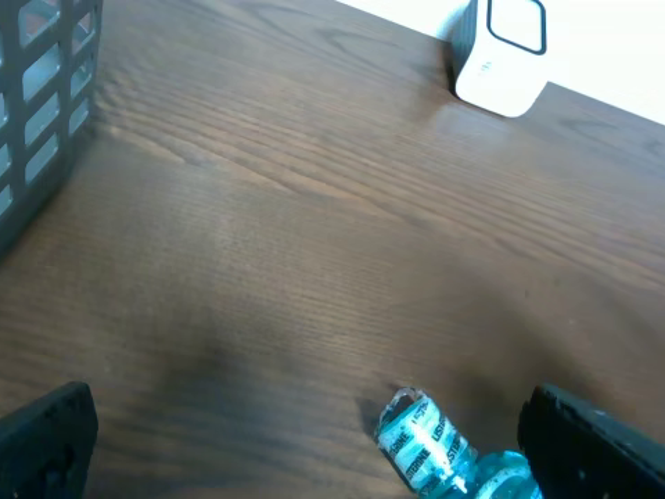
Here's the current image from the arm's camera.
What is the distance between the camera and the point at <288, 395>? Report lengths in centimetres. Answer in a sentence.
The depth is 21.7 centimeters.
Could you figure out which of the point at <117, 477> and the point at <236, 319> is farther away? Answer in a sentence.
The point at <236, 319> is deeper.
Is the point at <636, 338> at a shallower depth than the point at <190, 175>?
nope
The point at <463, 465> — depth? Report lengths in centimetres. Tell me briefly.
About 19.8 centimeters.
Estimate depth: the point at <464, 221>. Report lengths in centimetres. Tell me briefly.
35.4 centimeters from the camera.
